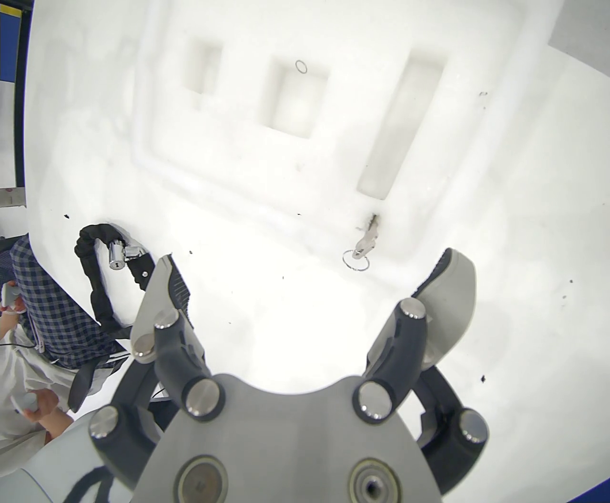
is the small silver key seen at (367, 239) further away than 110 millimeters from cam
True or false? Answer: true
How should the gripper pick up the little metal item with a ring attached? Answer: Pinch it gently by its flat metal body, taking care not to snag the thin ring.
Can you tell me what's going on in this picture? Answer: A two-fingered robot gripper hovers over a white surface with rectangular recesses and a key on a ring, while a black lock-like item and a person in a plaid garment are at the left.
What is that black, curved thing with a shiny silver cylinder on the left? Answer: It looks like a bike lock
